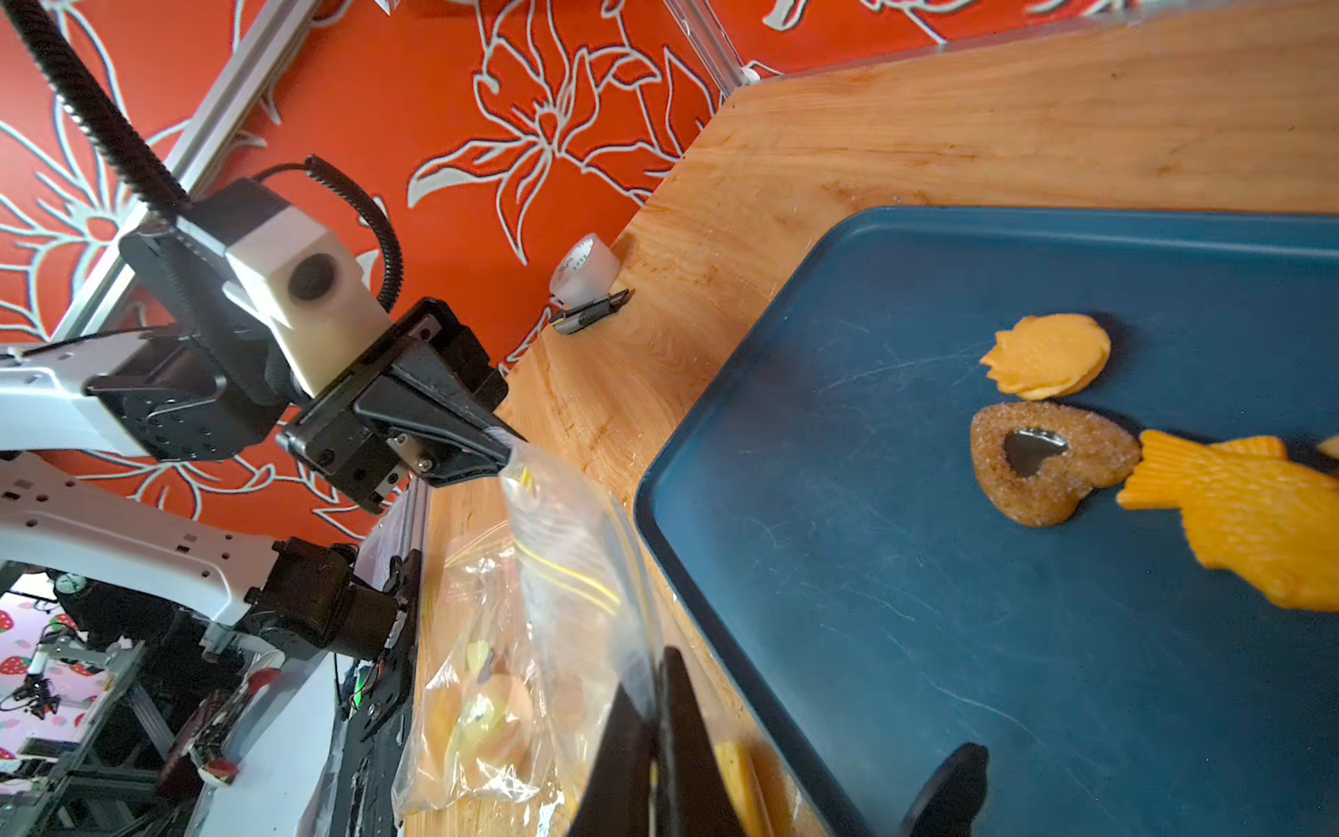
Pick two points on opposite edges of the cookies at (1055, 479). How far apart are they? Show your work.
Physical span ≈ 4.5 cm
Opposite edges: (1055, 404), (1055, 524)
Span in the image = 524 - 404 = 120 px
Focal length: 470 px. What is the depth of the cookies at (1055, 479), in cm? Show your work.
Depth = focal length · physical span / span in the image = 470 · 4.5 / 120 = 17.6 cm
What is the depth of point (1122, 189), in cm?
23.1
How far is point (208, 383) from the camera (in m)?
0.266
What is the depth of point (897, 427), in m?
0.244
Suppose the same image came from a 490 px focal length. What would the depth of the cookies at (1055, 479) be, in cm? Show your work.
Depth = focal length · physical span / span in the image = 490 · 4.5 / 120 = 18.4 cm
